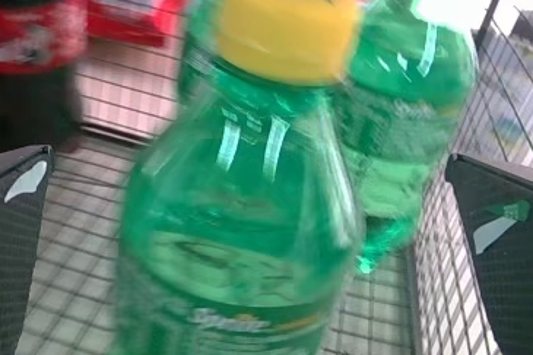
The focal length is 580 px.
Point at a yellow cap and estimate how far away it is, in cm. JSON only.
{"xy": [282, 32], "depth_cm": 11.2}
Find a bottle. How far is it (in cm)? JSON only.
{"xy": [240, 234], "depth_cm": 12.7}
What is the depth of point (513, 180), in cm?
8.4
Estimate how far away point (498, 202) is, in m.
0.087
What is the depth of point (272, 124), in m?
0.125
